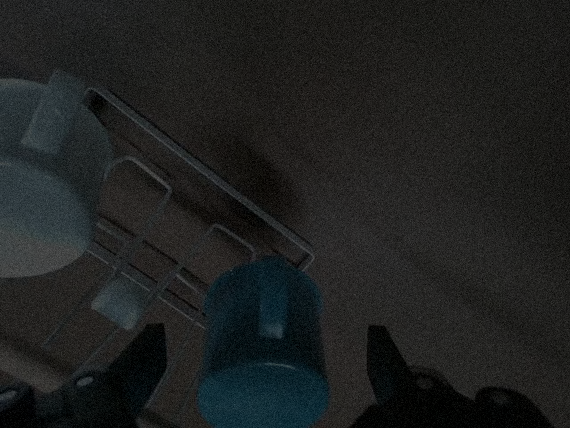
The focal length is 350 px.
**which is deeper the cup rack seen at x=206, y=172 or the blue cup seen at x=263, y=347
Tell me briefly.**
Farther: the cup rack

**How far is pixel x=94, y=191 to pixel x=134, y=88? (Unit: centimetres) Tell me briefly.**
Around 14.3 cm, point to point.

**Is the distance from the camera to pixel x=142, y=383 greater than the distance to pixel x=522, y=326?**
No.

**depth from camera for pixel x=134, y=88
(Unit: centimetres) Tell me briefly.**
27.6 cm, roughly.

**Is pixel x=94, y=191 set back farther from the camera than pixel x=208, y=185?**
No.

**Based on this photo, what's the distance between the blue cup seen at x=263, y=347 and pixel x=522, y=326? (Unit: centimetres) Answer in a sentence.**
The distance is about 30.9 cm.

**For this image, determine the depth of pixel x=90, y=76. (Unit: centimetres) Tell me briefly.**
Around 27.4 cm.

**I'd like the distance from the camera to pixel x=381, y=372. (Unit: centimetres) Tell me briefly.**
Roughly 11.7 cm.

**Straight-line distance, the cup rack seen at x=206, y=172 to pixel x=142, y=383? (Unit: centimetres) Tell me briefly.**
20.6 cm or so.

